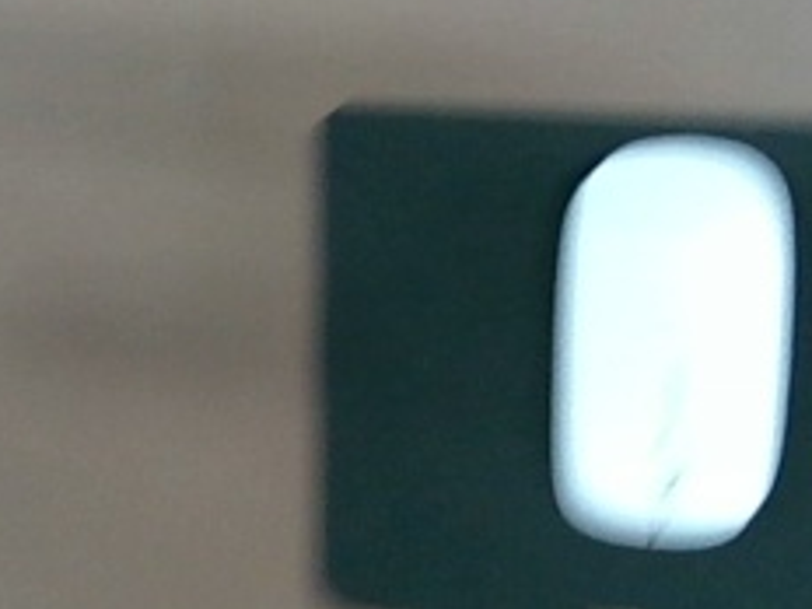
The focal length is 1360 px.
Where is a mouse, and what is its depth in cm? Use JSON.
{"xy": [670, 323], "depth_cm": 38.2}
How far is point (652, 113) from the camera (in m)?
0.377
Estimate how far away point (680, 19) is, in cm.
37.1
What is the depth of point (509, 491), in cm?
40.6
